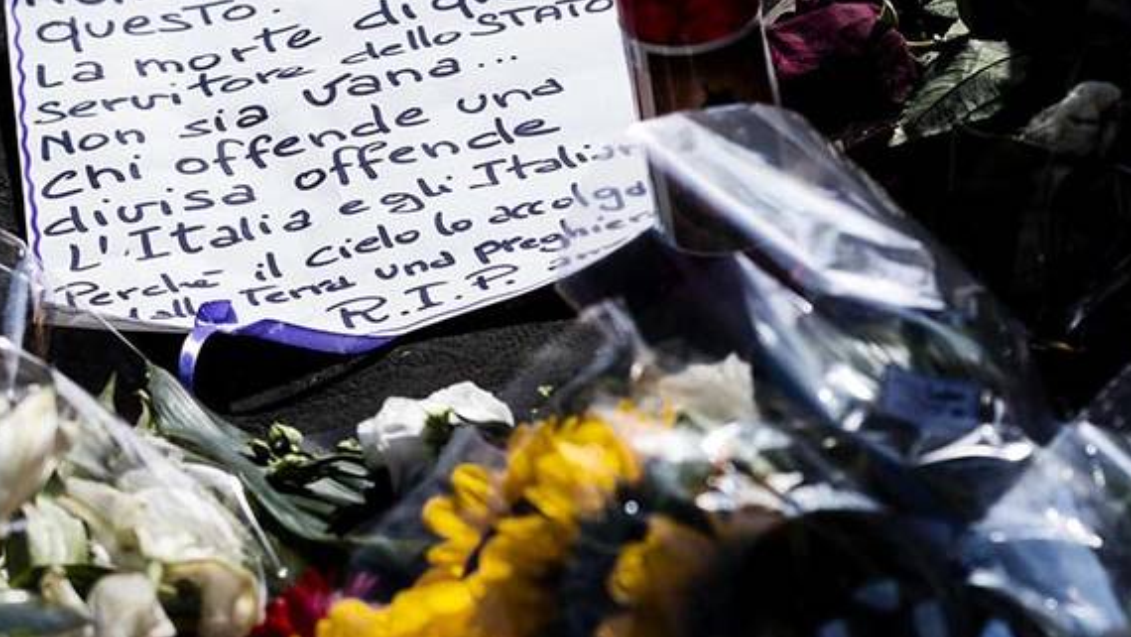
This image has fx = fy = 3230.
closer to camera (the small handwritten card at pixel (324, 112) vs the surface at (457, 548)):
the surface at (457, 548)
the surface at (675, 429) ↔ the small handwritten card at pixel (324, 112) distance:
71 cm
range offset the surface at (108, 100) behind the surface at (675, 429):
69 cm
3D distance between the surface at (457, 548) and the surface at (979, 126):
36 cm
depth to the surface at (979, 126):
133 cm
